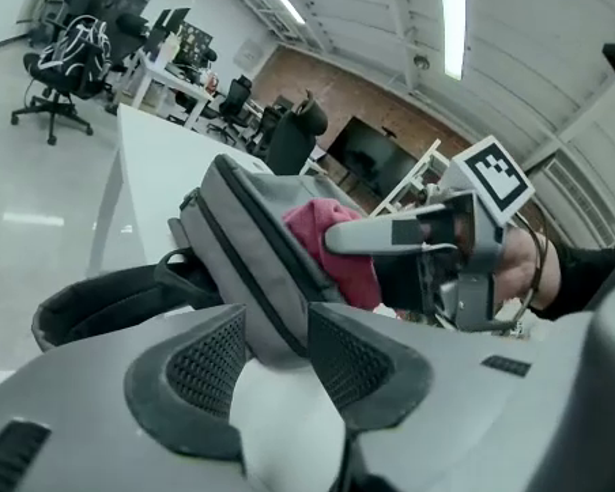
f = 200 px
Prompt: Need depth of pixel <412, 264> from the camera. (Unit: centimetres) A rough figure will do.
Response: 20

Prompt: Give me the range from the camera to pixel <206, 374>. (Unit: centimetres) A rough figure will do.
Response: 7

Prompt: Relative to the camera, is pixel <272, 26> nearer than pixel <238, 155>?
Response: no

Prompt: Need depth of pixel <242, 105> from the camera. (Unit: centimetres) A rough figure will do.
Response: 309

